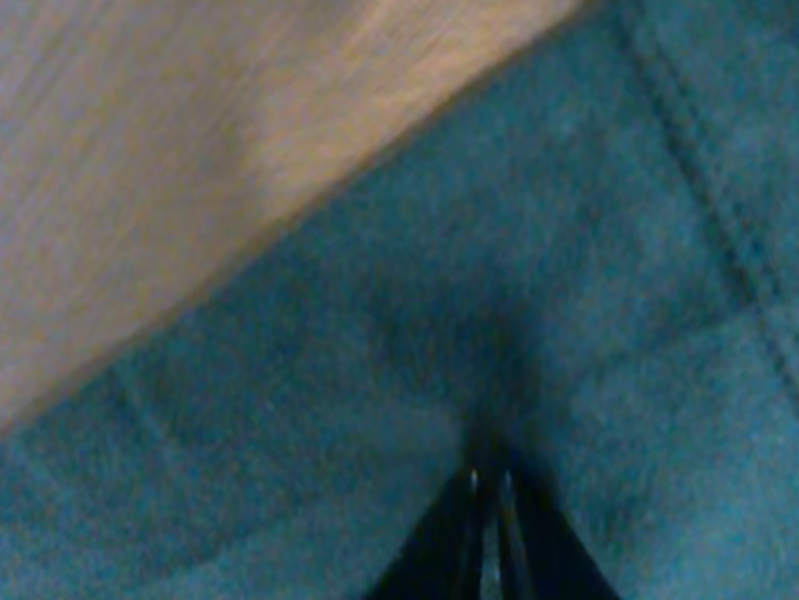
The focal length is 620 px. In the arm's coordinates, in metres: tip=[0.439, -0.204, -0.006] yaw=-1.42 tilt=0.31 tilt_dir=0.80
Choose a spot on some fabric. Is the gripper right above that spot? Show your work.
Fabric: pixel (458, 314)
Going straight down, the gripper lands at: (495, 484)
Error right in the image ≈ -0.006 m
Error up in the image ≈ 0.027 m
Image right, in the arm's axes = (cos(yaw), sin(yaw)) = (cos(-1.42), sin(-1.42)) = (0.150, -0.989)
Image up, in the arm's axes = (-sin(yaw), cos(yaw)) = (0.989, 0.150)
Move = error right × image right + error up × image up = -0.006 × (0.150, -0.989) + 0.027 × (0.989, 0.150) = (0.026, 0.010) m
New position = tip + move = (0.439, -0.204) + (0.026, 0.010) = (0.465, -0.194) m
Length of the move = √(0.026² + 0.010²) = 0.028 m
Lined up (within 0.02 m)? 0.028 ≥ 0.02, so no
